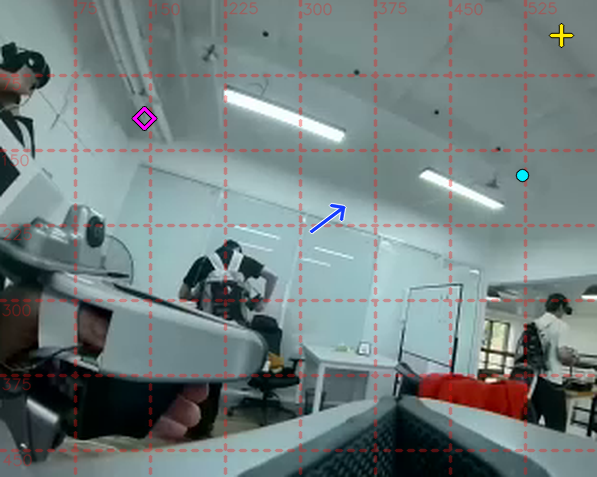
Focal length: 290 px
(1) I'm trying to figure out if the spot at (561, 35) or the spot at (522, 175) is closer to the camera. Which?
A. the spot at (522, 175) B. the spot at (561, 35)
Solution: B
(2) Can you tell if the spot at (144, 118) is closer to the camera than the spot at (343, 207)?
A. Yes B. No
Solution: A
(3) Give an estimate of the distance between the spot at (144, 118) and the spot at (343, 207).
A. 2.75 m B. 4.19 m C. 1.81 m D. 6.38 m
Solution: A
